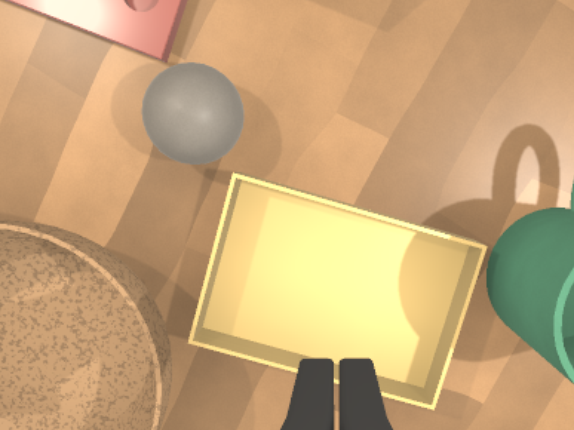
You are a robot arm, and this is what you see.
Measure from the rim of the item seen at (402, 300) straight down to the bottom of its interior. 2.5cm
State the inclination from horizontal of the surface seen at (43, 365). 0°
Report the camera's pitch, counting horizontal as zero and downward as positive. 84°
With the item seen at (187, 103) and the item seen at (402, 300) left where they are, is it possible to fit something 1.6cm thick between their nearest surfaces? no
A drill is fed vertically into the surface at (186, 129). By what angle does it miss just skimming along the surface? 69°
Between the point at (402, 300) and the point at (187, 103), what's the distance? 14.7cm
